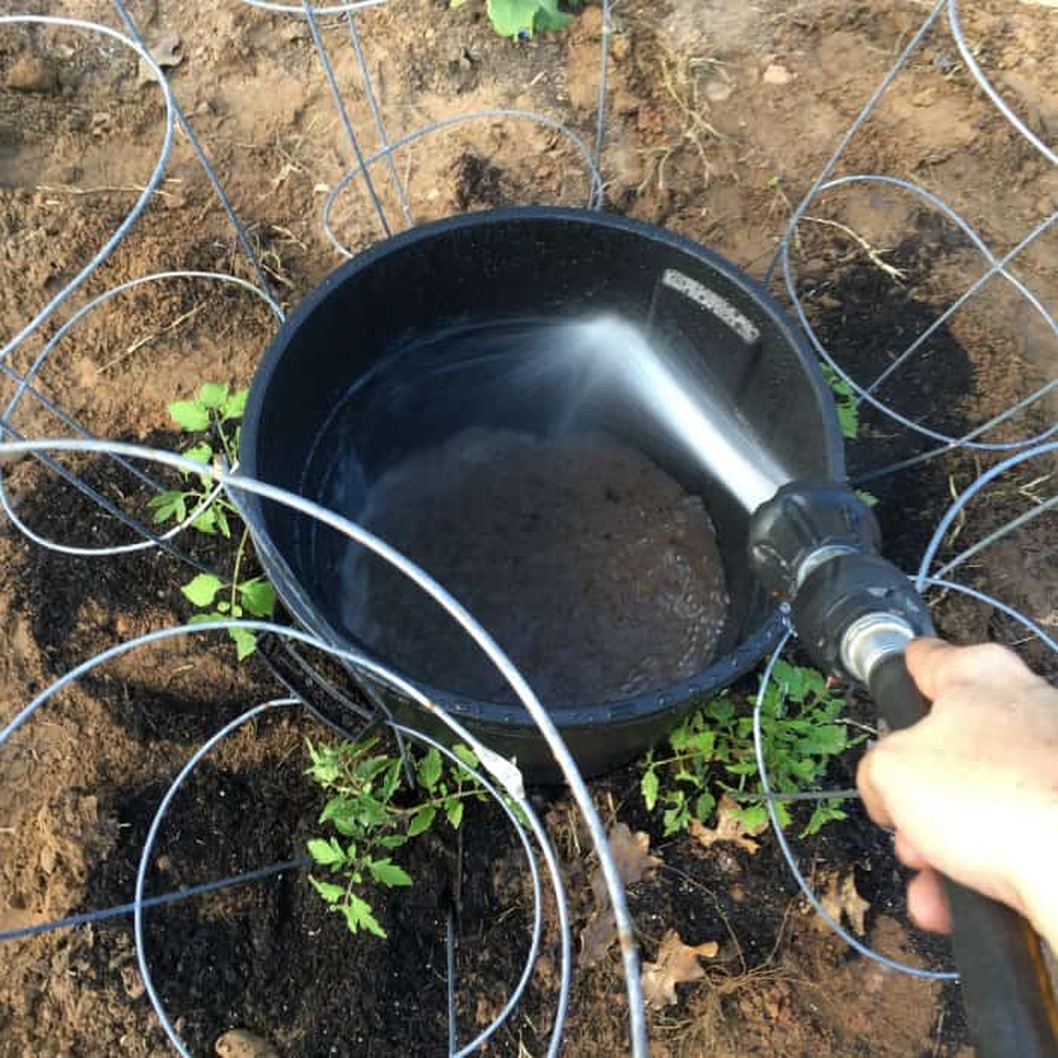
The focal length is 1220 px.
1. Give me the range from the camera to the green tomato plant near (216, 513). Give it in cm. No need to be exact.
95 centimetres
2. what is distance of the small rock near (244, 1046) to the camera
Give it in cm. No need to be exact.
81 centimetres
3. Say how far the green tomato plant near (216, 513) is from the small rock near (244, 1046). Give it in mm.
385 millimetres
